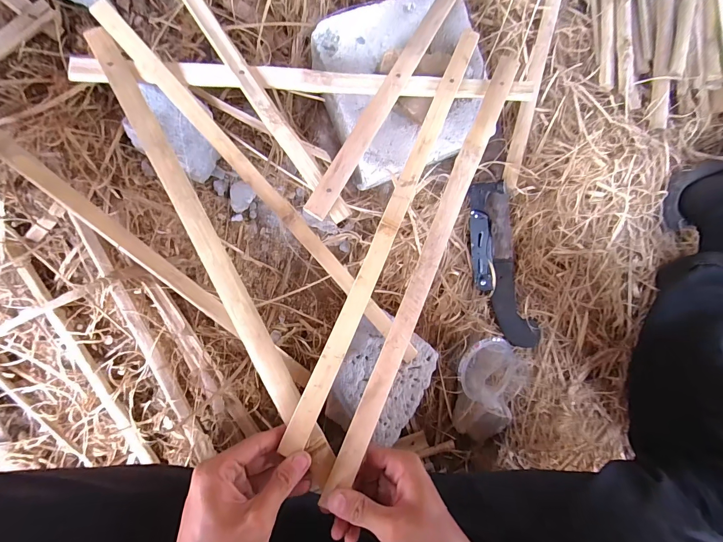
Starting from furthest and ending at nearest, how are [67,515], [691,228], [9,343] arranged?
[691,228], [9,343], [67,515]

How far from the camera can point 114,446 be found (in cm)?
43.3

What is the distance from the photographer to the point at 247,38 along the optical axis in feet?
1.478

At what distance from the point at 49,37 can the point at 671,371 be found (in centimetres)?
92.8

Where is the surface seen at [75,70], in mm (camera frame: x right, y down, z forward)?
(-291, -203, 346)

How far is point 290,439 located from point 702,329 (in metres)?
0.540

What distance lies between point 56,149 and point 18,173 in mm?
46

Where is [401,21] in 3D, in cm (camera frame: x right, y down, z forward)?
(5.0, -30.8, 42.0)

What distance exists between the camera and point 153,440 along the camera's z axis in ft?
1.435

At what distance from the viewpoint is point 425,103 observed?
15.70 inches

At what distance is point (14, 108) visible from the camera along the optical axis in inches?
15.29

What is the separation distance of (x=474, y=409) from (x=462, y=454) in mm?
82

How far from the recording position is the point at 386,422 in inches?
16.78

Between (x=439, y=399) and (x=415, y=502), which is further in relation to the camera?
(x=439, y=399)

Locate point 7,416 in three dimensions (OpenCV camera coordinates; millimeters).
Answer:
(-430, 177, 413)

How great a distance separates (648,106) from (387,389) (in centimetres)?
57.1

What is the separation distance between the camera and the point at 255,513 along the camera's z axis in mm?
260

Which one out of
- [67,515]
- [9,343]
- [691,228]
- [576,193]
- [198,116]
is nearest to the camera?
[67,515]

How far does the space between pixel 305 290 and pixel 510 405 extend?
37.7 cm

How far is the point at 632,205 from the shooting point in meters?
0.515

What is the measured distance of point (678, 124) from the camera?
20.90 inches

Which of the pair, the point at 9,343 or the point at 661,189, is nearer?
the point at 9,343
